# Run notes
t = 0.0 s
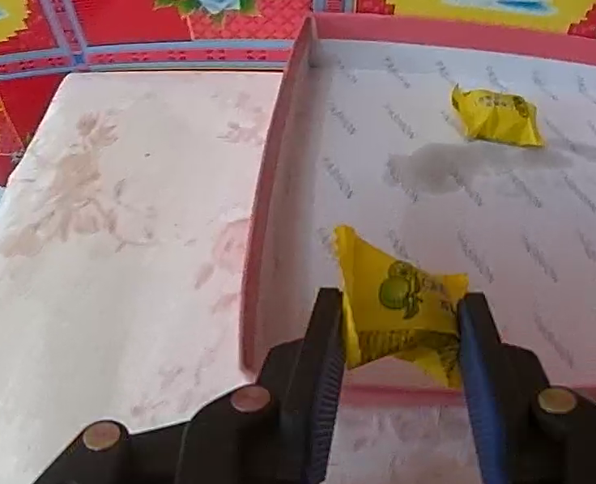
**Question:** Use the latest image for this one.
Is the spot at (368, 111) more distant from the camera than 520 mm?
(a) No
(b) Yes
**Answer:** (a)

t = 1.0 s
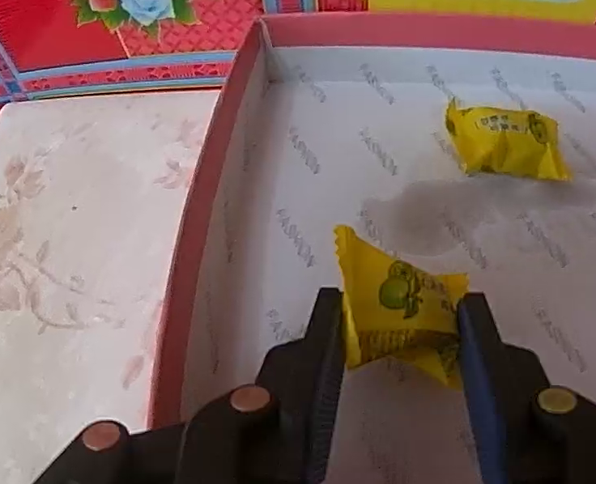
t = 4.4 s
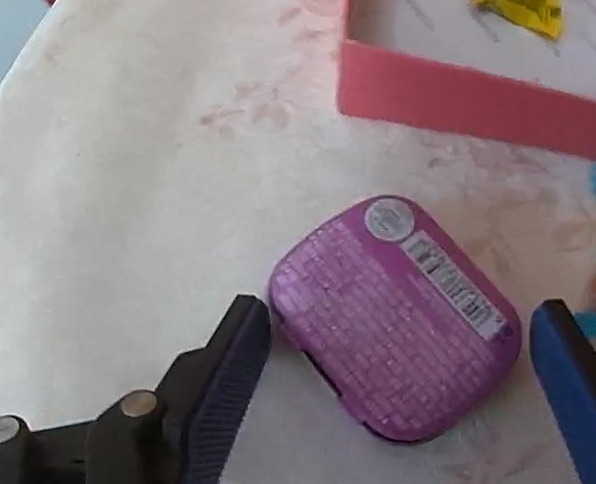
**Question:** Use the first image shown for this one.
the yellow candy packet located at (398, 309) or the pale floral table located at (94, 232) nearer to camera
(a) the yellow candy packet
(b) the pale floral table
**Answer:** (a)

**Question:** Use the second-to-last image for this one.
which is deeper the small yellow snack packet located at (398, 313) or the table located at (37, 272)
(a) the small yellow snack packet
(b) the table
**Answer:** (b)

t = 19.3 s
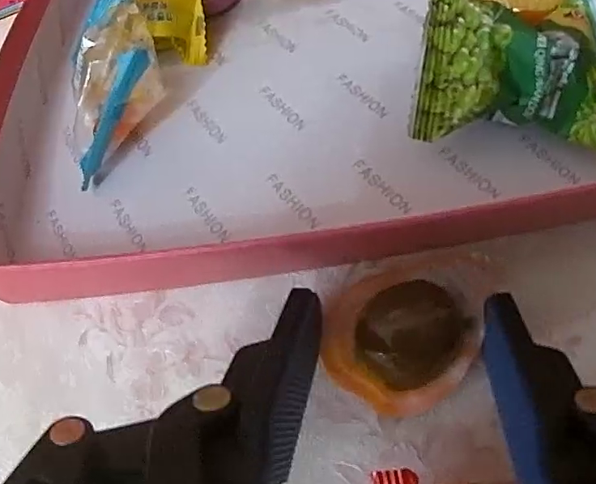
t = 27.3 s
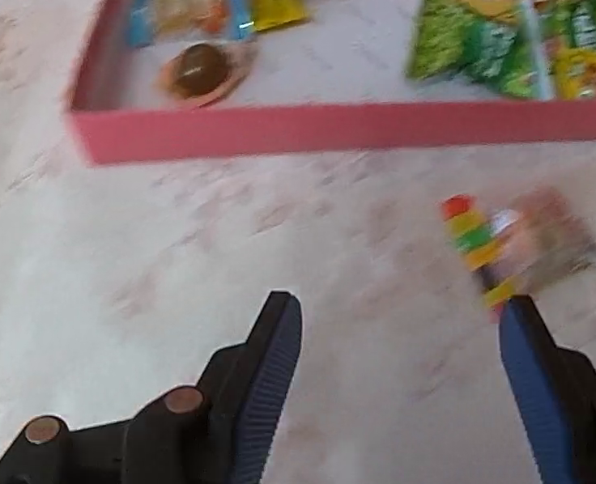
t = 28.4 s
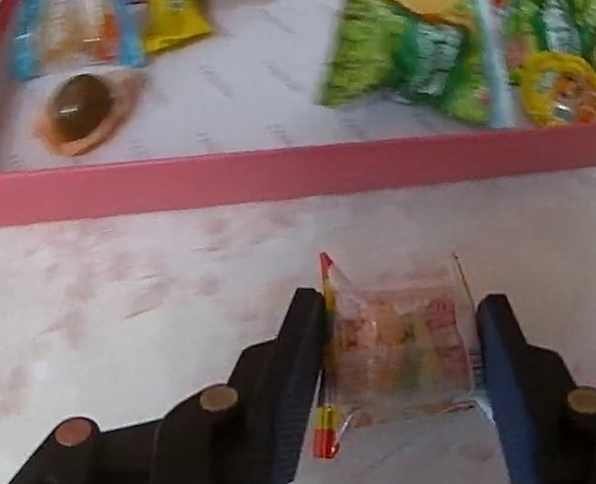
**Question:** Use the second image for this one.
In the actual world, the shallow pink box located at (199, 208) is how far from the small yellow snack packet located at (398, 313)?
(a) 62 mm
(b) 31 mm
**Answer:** (a)

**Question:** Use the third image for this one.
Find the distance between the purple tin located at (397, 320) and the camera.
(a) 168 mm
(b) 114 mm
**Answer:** (b)

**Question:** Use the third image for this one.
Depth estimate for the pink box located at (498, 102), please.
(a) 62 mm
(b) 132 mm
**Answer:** (b)

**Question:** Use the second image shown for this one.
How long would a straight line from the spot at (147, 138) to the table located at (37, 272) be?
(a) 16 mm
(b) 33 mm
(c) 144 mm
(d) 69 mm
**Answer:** (d)

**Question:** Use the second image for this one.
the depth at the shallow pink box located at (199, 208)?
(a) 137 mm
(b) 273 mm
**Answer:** (a)

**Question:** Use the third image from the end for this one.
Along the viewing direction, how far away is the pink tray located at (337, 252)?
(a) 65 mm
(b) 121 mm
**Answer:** (b)

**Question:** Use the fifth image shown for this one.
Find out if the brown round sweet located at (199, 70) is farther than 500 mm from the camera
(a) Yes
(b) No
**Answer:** (b)

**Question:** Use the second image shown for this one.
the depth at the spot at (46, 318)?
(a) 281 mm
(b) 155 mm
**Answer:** (b)

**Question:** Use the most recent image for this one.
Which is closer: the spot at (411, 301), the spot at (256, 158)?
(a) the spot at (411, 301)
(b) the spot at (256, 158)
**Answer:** (a)

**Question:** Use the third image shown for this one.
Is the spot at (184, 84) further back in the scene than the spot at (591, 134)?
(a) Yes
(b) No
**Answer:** (a)

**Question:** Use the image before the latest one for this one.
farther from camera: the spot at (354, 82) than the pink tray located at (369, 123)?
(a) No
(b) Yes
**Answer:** (b)

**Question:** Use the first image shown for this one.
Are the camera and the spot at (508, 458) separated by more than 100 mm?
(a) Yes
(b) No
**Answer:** (b)

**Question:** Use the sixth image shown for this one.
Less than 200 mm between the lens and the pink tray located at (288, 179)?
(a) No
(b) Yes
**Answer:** (b)

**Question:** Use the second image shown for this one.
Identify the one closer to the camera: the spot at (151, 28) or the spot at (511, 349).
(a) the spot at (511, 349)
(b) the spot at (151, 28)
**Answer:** (a)

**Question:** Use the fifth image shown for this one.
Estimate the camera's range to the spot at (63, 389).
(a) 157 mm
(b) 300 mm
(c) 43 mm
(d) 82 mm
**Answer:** (a)

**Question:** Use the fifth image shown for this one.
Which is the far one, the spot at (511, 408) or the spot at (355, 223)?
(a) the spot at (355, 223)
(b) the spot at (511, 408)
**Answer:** (a)

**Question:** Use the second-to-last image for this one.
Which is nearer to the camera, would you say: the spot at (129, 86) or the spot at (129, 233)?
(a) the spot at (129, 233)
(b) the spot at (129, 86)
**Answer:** (a)

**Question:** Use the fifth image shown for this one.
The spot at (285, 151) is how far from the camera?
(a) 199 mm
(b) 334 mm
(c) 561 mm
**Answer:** (a)

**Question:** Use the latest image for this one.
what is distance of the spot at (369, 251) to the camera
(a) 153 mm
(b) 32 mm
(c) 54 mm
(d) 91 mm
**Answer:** (a)

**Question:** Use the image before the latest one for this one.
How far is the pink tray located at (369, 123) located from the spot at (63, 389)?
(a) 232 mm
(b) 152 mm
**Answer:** (b)

